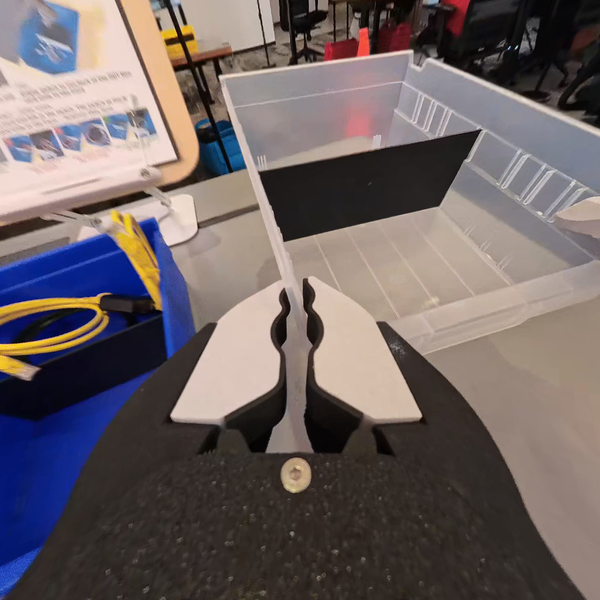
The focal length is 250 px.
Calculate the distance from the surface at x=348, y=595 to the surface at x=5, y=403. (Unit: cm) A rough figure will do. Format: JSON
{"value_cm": 36}
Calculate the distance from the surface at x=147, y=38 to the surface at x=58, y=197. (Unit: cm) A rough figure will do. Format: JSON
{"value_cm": 22}
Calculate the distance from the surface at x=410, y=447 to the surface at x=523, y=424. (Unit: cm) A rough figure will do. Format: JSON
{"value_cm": 25}
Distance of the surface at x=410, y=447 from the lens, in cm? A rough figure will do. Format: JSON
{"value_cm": 6}
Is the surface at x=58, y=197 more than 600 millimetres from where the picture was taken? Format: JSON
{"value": false}
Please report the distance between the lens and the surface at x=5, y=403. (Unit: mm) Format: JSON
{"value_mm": 241}
